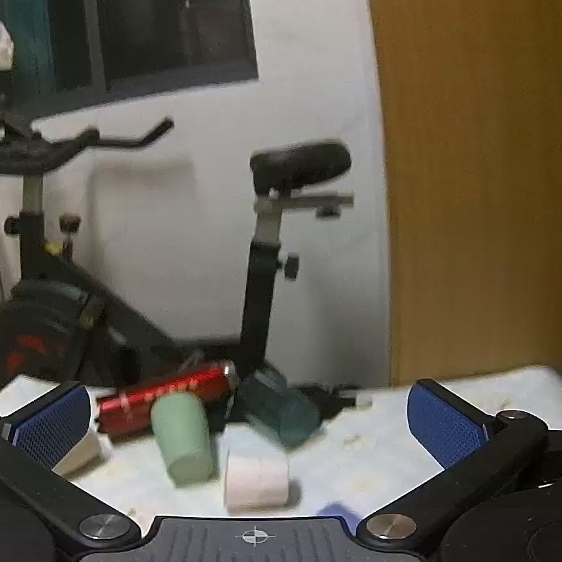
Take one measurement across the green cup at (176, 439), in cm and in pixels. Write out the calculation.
Actual size ≈ 5.9 cm
Edge pixels: (157, 444), (209, 432)
Size in pixels = √((209 − 157)² + (444 − 432)²) = 53 px
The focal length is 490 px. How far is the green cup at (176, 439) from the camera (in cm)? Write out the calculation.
Depth = focal length × actual size ÷ size in pixels = 490 × 5.9 ÷ 53 = 54.5 cm
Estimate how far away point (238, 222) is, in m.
1.223
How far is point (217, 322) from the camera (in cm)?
130.7
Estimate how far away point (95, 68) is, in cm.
127.7
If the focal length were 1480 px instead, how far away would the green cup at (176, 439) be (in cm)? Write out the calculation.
Depth = focal length × actual size ÷ size in pixels = 1480 × 5.9 ÷ 53 = 164.8 cm
